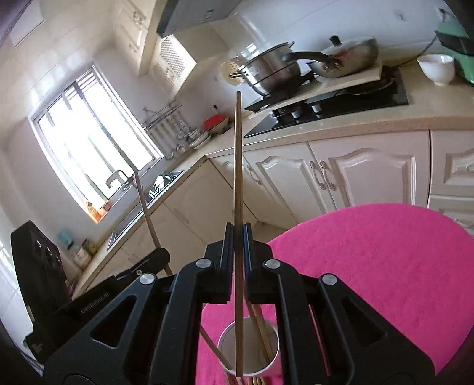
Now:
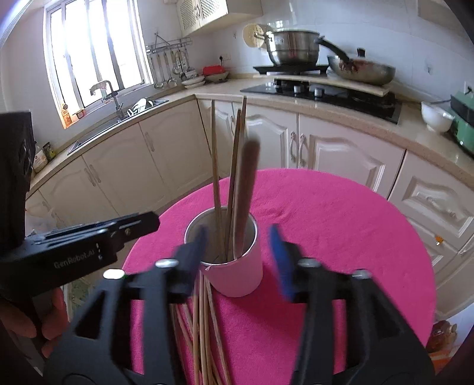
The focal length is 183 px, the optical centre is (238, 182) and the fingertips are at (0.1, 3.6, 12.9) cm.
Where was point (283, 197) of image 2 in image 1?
[318, 260]
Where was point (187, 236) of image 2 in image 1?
[221, 346]
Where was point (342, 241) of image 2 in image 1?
[387, 291]
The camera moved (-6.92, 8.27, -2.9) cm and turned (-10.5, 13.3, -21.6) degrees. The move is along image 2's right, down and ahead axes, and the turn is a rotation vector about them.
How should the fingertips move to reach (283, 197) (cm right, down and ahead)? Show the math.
In image 1: (318, 260)
Lens distortion: too large to triangulate
Estimated depth ≈ 35.8 cm
Right of the camera ≈ 9.1 cm
Down from the camera ≈ 3.1 cm
From the fingertips = (right, down, depth) − fingertips = (9.1, 3.1, 35.8) − (0.1, 3.6, 12.9) = (9.0, -0.5, 22.9) cm
Between the fingers? no
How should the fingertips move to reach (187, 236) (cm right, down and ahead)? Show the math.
In image 1: (221, 346)
Lens distortion: too large to triangulate
Estimated depth ≈ 19.0 cm
Right of the camera ≈ -5.6 cm
Down from the camera ≈ 6.0 cm
From the fingertips = (right, down, depth) − fingertips = (-5.6, 6.0, 19.0) − (0.1, 3.6, 12.9) = (-5.7, 2.4, 6.1) cm
Between the fingers? no
